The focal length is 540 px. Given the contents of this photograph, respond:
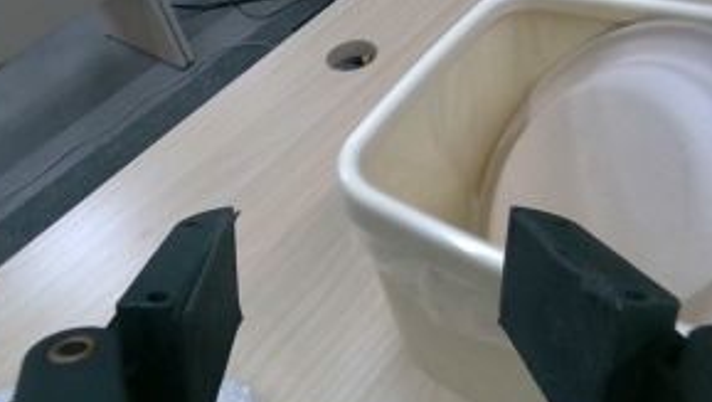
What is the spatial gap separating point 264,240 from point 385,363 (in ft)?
0.426

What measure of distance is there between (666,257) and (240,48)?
1723mm

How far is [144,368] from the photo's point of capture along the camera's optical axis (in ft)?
0.230

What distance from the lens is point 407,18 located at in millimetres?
537

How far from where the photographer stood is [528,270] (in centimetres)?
9.3

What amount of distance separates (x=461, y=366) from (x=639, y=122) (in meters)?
0.132

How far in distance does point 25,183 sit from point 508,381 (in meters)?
1.656

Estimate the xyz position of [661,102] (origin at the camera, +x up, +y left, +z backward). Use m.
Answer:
(0.038, -0.119, -0.214)

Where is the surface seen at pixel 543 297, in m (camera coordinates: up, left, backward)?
(-0.016, -0.031, -0.089)

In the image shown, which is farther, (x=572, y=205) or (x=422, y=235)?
(x=572, y=205)

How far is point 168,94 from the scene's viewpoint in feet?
5.491

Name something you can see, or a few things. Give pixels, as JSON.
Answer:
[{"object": "bin", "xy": [424, 205]}]

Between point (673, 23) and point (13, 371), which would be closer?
point (673, 23)

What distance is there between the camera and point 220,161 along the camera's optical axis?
0.448 meters

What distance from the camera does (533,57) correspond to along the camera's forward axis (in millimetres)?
284

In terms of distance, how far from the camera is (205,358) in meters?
0.079

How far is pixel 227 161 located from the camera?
44.6 cm

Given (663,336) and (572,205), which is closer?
(663,336)
